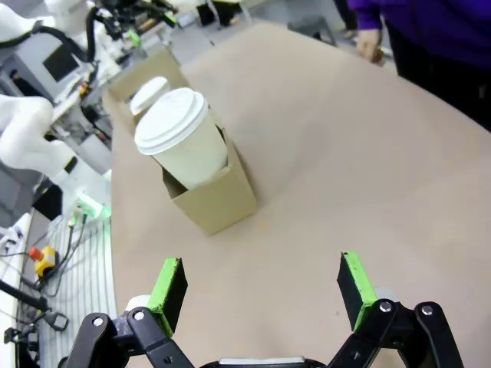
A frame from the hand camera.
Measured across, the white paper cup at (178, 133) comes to 7 centimetres.
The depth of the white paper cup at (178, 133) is 26 centimetres.
